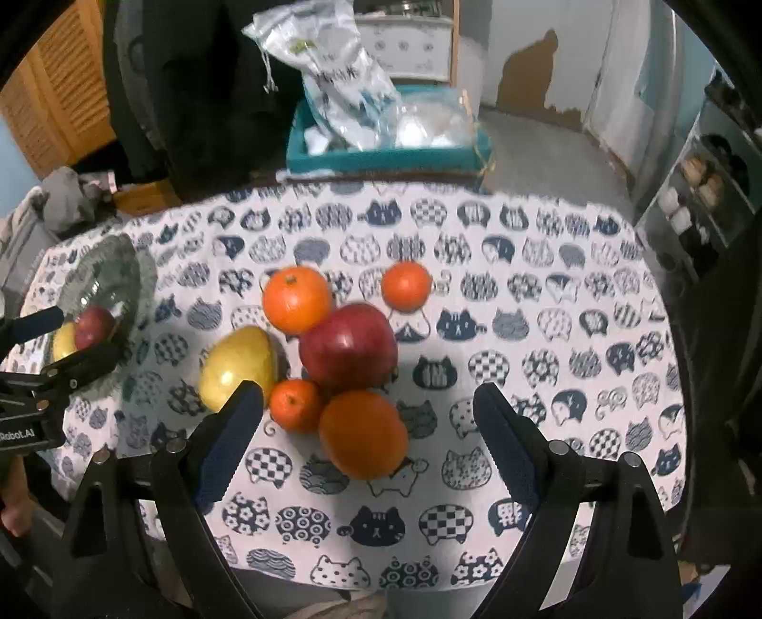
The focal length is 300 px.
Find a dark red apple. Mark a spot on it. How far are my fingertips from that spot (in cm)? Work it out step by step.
Where the fingertips would meet: at (370, 389), depth ~ 12.9 cm
Dark red apple: at (350, 351), depth ~ 19.7 cm
Forward = object depth - fingertip depth = 19.7 - 12.9 = 6.8 cm
Right of the fingertips ~ -1.3 cm
Down from the fingertips ~ -0.7 cm
Distance = sqrt(forward**2 + right**2 + down**2) = sqrt(6.8**2 + (-1.3)**2 + (-0.7)**2) = 7.0 cm
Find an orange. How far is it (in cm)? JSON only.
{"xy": [363, 435], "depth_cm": 17.1}
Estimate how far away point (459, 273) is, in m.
0.29
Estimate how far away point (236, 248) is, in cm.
31.0
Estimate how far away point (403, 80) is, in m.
0.54
